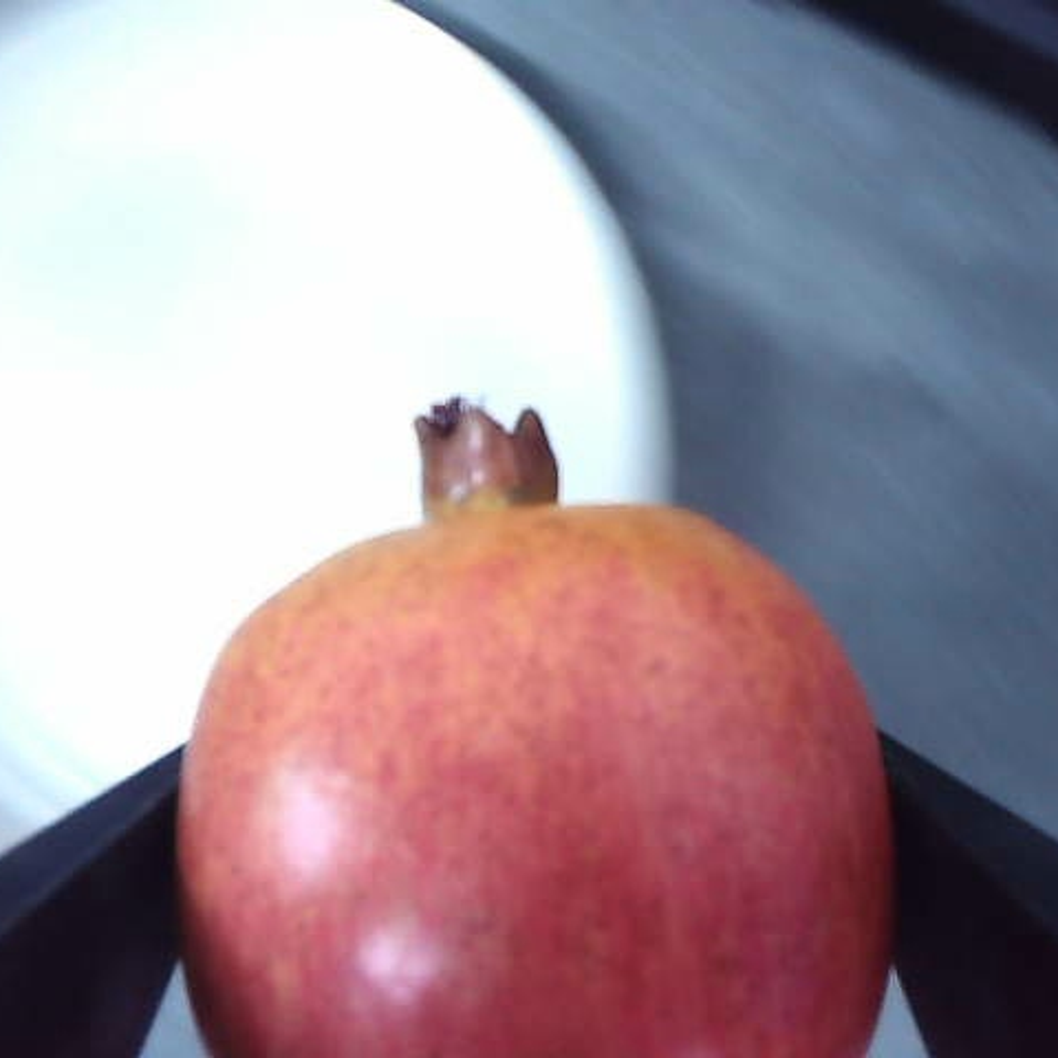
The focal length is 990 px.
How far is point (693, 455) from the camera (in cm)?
21.1
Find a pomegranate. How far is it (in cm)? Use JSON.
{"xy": [536, 781], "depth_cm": 7.9}
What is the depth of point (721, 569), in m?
0.096
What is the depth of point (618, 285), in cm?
19.6
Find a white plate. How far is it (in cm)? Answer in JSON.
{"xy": [157, 265], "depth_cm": 23.5}
